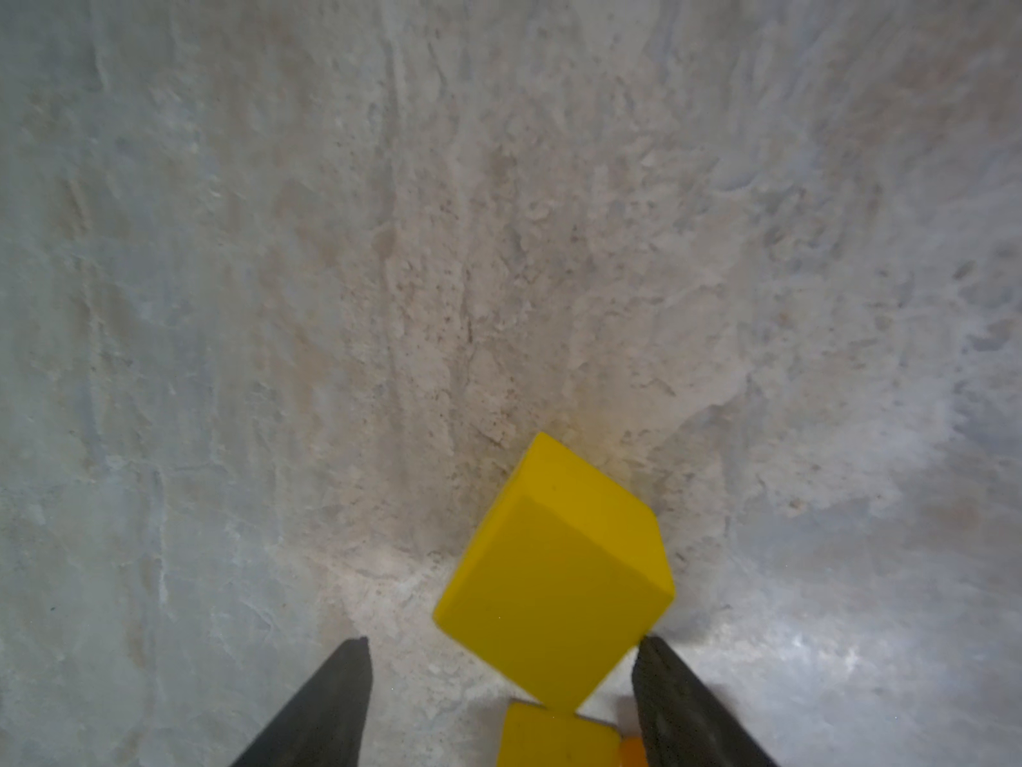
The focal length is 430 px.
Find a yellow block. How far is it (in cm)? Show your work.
Pixel: (548, 742)
Endpoints: (501, 737), (619, 737)
Apparent size = 619 − 501 = 118 px
Real size ≈ 2.9 cm
Distance = focal length × real size ÷ apparent size = 430 × 2.9 ÷ 118 = 10.6 cm
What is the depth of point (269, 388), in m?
0.11
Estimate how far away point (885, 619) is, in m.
0.09
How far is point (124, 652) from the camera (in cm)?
14.2
